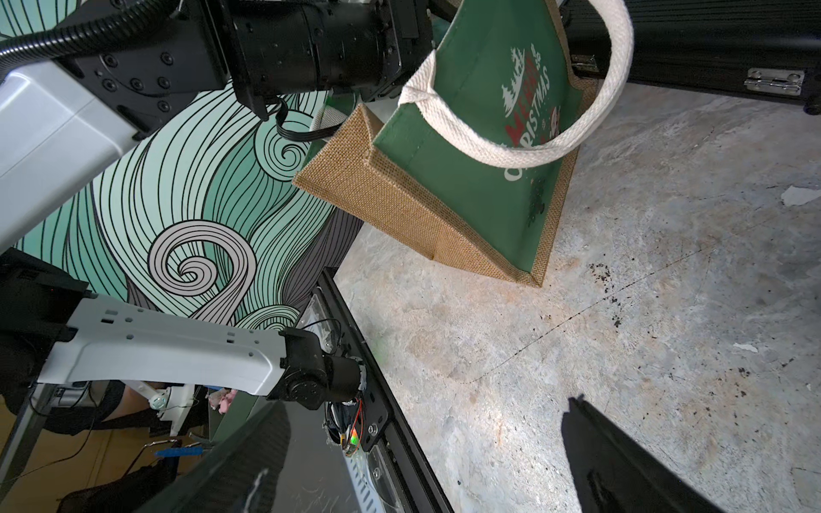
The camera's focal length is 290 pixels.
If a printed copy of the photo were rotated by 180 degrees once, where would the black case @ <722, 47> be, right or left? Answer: Left.
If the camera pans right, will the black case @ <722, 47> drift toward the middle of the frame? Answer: Yes.
